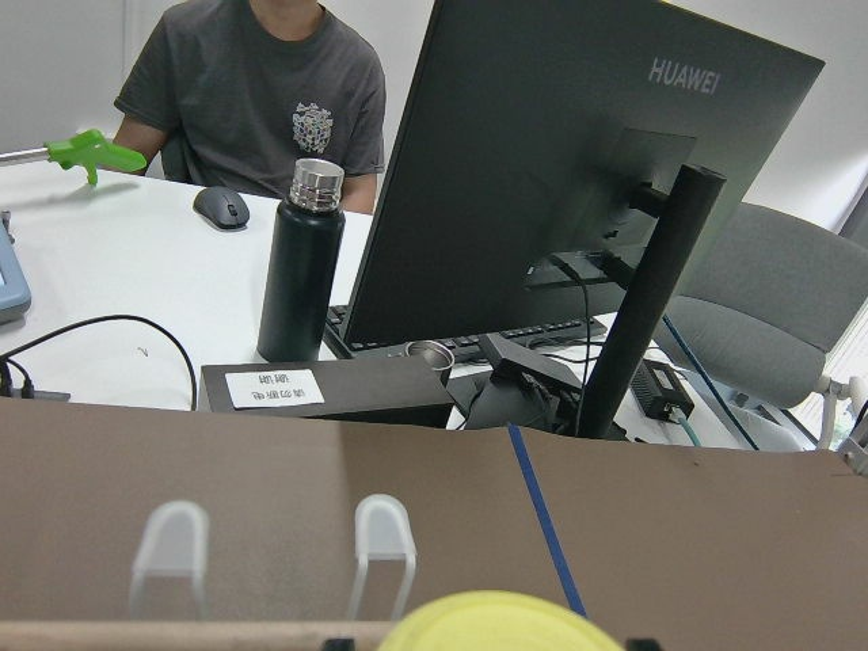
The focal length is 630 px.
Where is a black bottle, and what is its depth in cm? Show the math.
Location: (308, 223)
Edge pixels: (270, 256), (334, 267)
Apparent size = √((334 - 270)² + (267 - 256)²) = 65 px
True size ≈ 6.6 cm
Depth = focal length × true size / apparent size = 630 × 6.6 / 65 = 64.0 cm
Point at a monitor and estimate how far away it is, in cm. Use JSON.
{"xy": [549, 107], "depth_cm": 48.2}
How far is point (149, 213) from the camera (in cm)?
92.8
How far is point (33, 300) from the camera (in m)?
0.687
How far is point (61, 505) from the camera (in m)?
0.370
